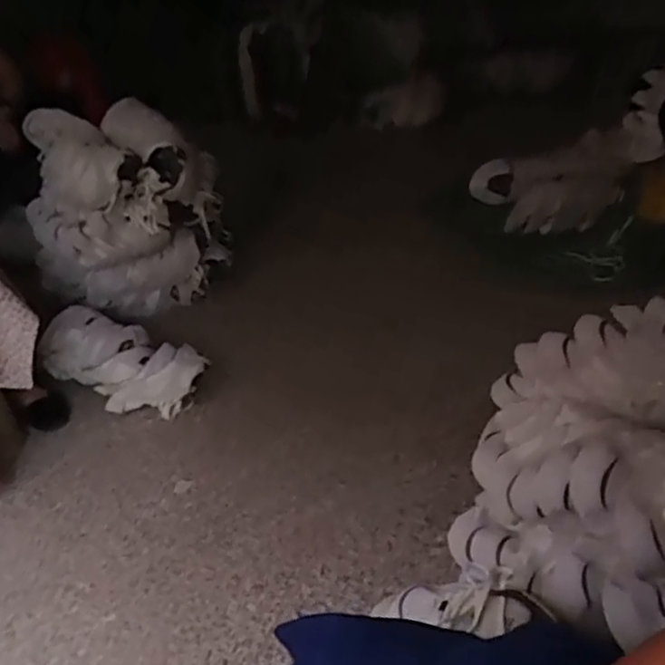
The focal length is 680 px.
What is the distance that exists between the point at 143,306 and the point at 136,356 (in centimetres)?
32.7

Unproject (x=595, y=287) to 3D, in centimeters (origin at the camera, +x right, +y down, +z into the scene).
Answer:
(61.0, -10.4, 156.7)

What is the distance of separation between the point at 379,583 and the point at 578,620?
31.0 cm

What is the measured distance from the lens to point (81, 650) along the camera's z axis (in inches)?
39.59

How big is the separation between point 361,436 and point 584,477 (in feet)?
2.19

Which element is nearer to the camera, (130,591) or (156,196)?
(130,591)

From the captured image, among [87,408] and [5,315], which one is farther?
[87,408]

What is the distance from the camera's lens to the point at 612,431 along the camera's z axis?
2.723ft

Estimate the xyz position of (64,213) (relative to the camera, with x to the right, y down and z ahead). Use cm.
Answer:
(-65.2, -29.0, 164.6)

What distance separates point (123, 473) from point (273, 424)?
1.070 feet

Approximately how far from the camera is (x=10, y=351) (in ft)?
4.23

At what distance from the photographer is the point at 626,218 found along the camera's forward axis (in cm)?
163.1

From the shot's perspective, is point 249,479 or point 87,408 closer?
point 249,479

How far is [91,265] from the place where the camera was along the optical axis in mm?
1685

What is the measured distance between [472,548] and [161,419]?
2.533 feet

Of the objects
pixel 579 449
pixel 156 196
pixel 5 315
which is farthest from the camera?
pixel 156 196

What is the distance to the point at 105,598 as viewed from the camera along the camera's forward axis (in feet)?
3.53

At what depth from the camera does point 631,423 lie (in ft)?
2.88

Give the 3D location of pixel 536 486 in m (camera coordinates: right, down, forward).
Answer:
(0.252, 0.190, 0.833)

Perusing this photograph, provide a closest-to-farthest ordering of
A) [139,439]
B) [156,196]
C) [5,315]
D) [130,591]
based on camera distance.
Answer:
[130,591], [5,315], [139,439], [156,196]

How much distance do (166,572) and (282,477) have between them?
0.25m

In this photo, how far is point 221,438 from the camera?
55.80 inches

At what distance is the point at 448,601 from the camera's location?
850 millimetres
